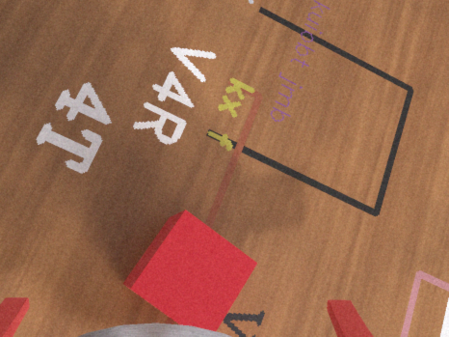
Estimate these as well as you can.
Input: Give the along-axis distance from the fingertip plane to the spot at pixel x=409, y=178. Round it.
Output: about 0.09 m
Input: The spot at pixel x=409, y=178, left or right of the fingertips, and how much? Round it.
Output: right: 0.11 m
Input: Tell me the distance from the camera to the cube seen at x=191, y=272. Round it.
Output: about 0.16 m
